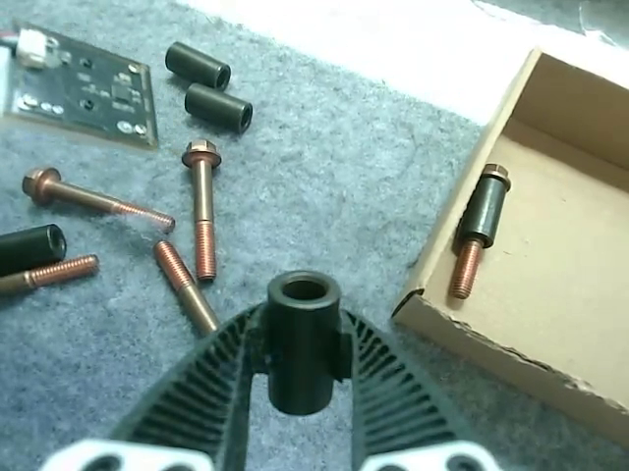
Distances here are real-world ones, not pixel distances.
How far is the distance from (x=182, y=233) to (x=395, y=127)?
13.7 cm

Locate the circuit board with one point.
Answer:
(84, 88)

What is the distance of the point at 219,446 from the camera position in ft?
0.26

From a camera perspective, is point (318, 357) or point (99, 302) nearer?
point (318, 357)

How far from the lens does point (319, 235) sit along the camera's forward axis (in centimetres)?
23.3

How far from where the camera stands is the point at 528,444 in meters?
0.20

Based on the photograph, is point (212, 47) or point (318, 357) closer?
point (318, 357)

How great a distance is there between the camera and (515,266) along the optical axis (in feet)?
0.76

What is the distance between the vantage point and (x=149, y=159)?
0.801 feet

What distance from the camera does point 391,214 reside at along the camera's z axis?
24.1cm

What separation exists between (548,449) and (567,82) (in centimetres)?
18.3

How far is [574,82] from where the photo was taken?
9.20 inches

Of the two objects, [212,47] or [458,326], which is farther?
[212,47]

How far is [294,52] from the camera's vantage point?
28.3cm

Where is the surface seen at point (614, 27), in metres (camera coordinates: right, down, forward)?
(0.204, -0.148, 0.312)

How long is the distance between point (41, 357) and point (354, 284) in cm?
14.8

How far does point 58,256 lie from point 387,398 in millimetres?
186

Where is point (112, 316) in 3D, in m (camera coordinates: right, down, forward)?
(-0.101, 0.038, 0.210)
